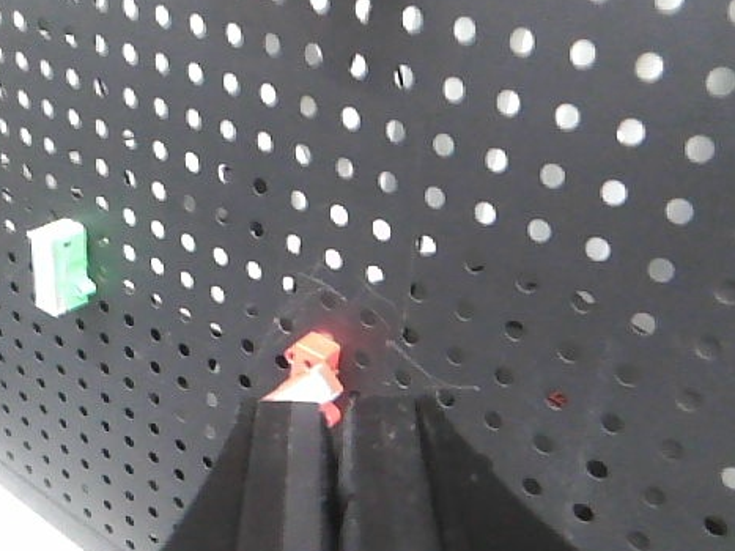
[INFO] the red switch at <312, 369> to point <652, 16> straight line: 144 mm.
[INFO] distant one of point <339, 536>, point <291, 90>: Point <291, 90>.
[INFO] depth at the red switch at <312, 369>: 255 mm.
